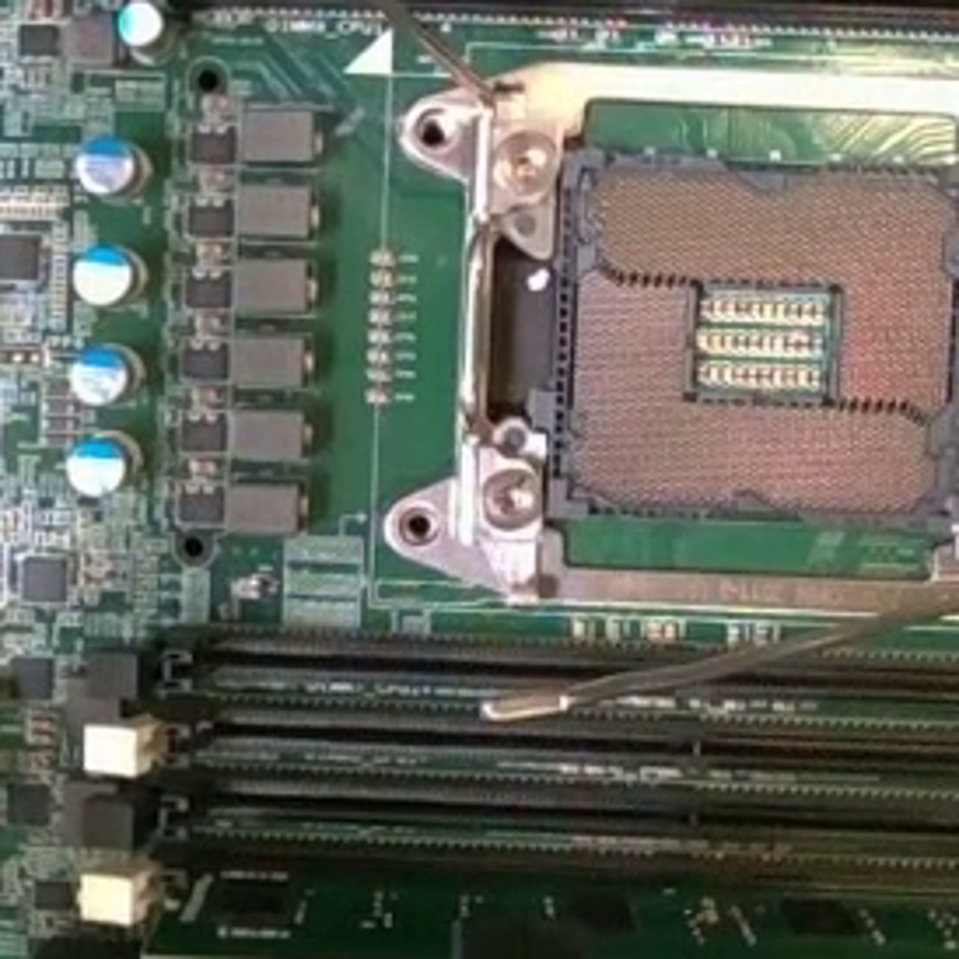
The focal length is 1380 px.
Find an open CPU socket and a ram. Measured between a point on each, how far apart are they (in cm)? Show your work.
Open CPU socket: pixel (771, 341), depth: about 19.4 cm
Ram: pixel (876, 936), depth: about 18.2 cm
Difference in the image plane: about 8.1 cm
Depth difference = 19.4 - 18.2 = 1.2 cm
Distance = sqrt(difference in the image plane^2 + depth difference^2) = sqrt(8.1^2 + 1.2^2) = 8.2 cm
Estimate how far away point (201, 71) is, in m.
0.195
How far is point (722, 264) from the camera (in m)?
0.193
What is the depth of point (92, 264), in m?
0.189
